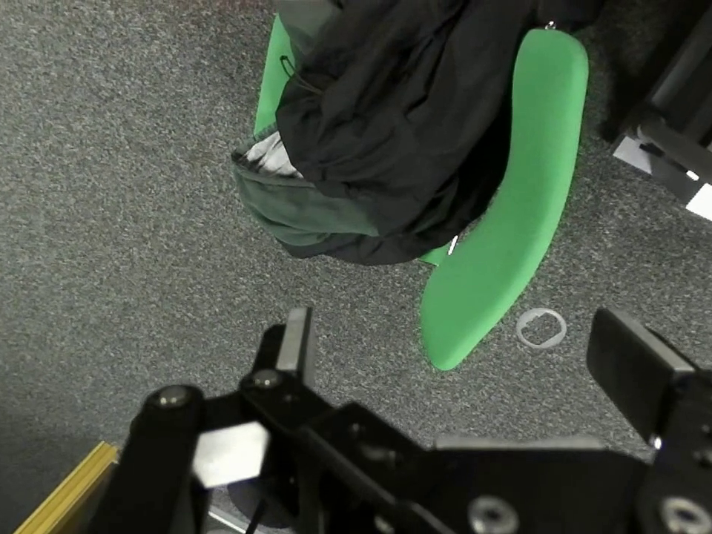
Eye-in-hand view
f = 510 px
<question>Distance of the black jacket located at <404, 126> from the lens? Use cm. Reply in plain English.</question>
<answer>The estimated depth of the black jacket located at <404, 126> from the camera is 78.0 centimetres.</answer>
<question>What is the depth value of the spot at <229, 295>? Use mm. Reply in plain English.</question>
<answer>In this image, the depth of the spot at <229, 295> is roughly 1723 millimetres.</answer>
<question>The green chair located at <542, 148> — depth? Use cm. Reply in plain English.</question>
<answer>The green chair located at <542, 148> appears at a camera distance of 60.0 centimetres.</answer>
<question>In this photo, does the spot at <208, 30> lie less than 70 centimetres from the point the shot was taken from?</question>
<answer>No.</answer>
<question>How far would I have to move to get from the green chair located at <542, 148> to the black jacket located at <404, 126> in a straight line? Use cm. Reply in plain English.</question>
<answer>The 3D distance between the green chair located at <542, 148> and the black jacket located at <404, 126> comes to 24.4 centimetres.</answer>
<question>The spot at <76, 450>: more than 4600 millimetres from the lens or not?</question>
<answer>No.</answer>
